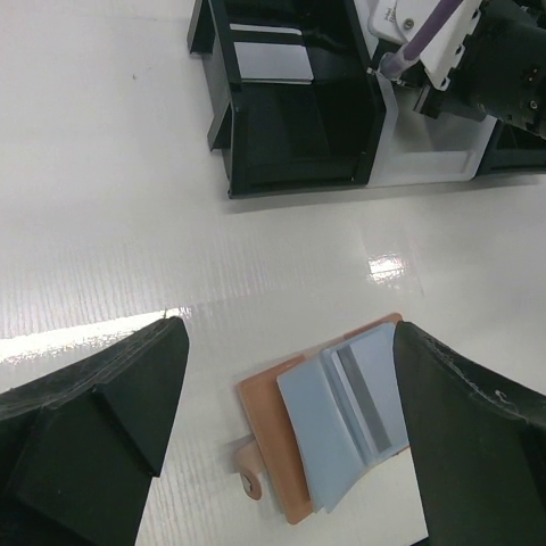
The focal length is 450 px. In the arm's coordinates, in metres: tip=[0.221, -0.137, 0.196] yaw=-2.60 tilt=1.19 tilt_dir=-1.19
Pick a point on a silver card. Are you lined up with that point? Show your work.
Silver card: at (269, 63)
Where the gripper would land if it went straight down: (193, 360)
Offset right in the picture ≈ 0.045 m
Offset up in the picture ≈ 0.260 m
Picture right, in the arm's axes = (cos(yaw), sin(yaw)) = (cos(-2.60), sin(-2.60)) = (-0.857, -0.516)
Picture up, in the arm's axes = (-sin(yaw), cos(yaw)) = (0.516, -0.857)
Move = offset right * picture right + offset up * picture up = 0.045 * (-0.857, -0.516) + 0.260 * (0.516, -0.857) = (0.096, -0.246) m
Goal = tip + move = (0.221, -0.137) + (0.096, -0.246) = (0.317, -0.383) m
Length of the move = sqrt(0.096^2 + (-0.246)^2) = 0.264 m
Lined up (within 0.02 m)? 0.264 >= 0.02, so no
